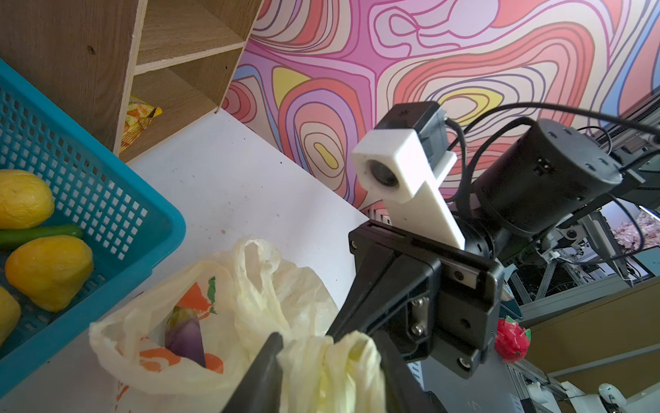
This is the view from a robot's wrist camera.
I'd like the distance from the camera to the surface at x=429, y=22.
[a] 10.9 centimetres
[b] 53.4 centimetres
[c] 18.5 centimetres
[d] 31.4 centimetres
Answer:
b
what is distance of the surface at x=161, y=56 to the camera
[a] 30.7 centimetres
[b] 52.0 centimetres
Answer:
a
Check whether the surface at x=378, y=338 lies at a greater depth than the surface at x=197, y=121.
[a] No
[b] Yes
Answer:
a
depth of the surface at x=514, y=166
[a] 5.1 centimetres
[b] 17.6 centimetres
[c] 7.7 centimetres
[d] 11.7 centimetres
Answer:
b
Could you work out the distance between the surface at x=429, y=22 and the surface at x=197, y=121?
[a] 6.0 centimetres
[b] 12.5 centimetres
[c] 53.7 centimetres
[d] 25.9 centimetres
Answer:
c
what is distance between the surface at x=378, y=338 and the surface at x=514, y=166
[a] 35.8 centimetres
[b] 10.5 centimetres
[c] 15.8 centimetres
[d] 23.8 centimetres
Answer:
c
